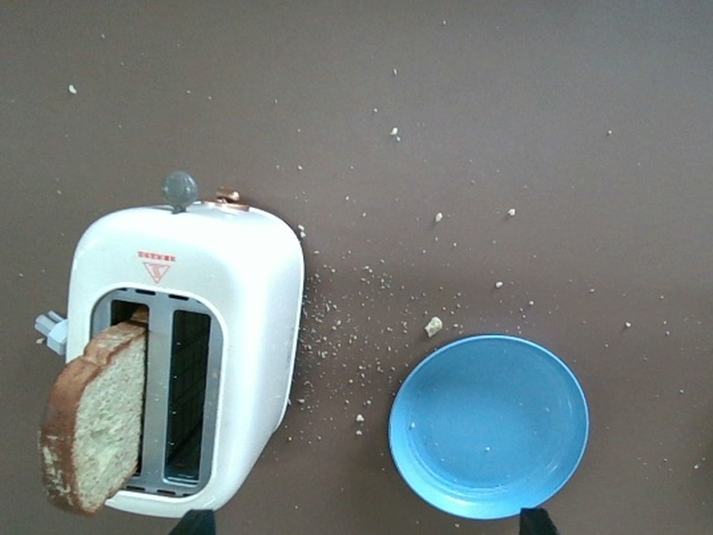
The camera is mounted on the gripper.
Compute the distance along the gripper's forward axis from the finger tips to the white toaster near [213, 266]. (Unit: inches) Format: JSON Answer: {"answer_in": 6.8}
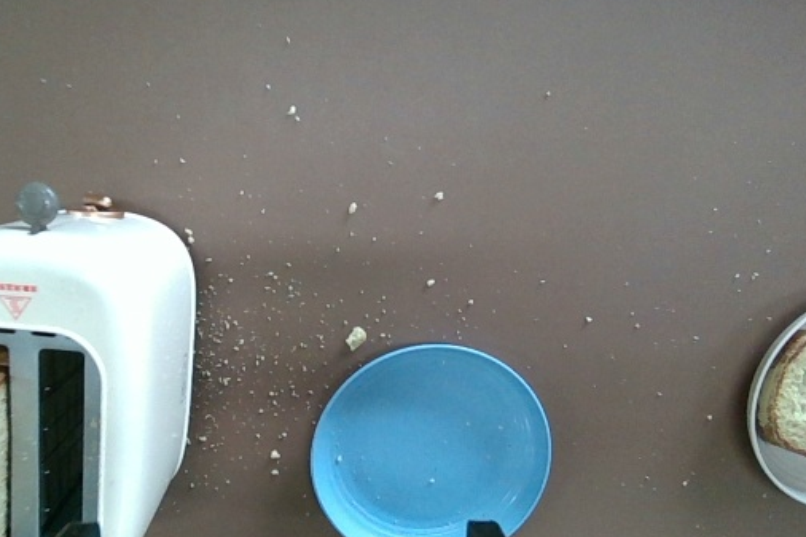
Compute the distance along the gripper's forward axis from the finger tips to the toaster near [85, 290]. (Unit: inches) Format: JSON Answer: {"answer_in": 6.5}
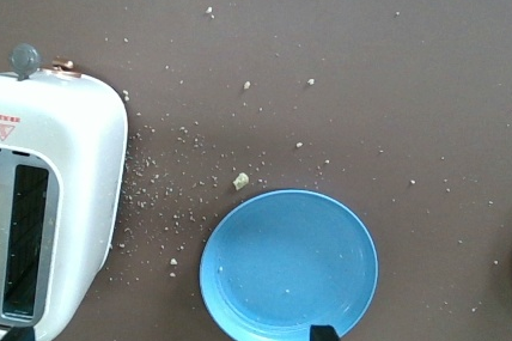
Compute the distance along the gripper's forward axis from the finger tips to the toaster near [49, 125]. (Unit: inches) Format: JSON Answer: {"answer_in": 7.1}
